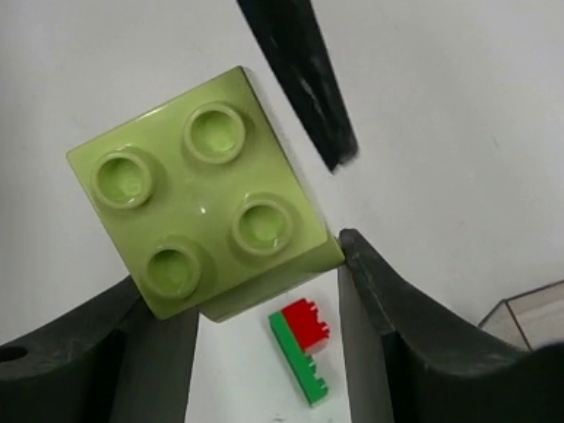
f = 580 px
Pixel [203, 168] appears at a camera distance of 3.7 in.
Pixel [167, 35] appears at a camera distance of 21.7 in.
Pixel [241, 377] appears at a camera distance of 16.2 in.
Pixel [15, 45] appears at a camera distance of 21.9 in.
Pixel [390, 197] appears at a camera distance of 18.3 in.
